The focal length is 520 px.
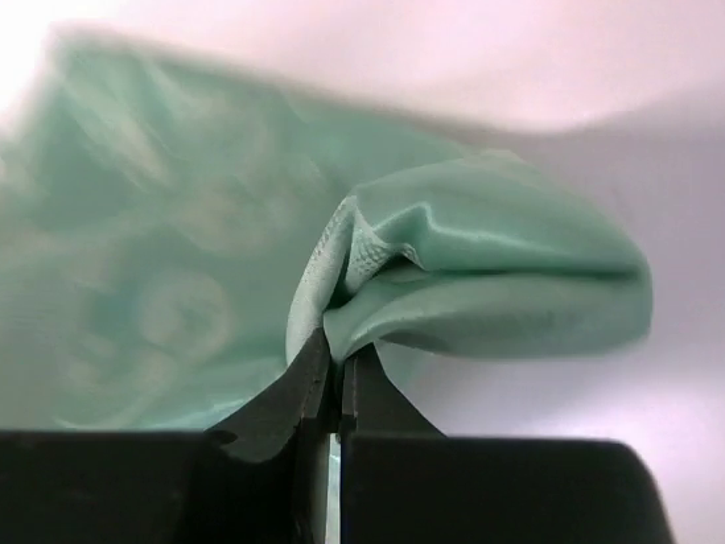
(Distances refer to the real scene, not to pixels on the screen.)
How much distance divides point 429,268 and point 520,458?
124 mm

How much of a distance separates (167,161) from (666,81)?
279mm

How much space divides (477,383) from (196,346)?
0.571 ft

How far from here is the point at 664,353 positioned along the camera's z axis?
8.47 inches

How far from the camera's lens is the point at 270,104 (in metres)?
0.296

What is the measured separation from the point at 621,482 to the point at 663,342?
0.215 m

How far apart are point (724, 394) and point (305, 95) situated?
0.242 m

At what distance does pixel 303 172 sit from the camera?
288mm

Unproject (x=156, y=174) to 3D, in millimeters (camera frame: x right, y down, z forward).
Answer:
(-135, -64, 339)

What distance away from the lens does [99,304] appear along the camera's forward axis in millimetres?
358

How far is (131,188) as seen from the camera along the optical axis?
349 millimetres

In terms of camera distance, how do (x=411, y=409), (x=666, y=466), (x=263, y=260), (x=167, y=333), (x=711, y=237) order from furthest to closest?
(x=167, y=333), (x=263, y=260), (x=666, y=466), (x=711, y=237), (x=411, y=409)

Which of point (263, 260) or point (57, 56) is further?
point (57, 56)

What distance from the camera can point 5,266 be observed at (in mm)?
396

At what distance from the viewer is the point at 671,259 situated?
21.0 cm

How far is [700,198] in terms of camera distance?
20.1 cm

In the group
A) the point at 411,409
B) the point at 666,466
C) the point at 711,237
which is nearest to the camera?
the point at 411,409

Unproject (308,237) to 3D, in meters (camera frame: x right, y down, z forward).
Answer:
(-0.030, -0.019, 0.287)

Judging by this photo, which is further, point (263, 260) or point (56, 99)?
point (56, 99)

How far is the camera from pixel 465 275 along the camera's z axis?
15.6cm

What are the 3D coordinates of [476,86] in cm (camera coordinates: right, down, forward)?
(5.2, -8.5, 23.8)

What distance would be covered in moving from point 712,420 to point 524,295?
0.124 m

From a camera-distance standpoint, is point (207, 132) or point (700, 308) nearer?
point (700, 308)
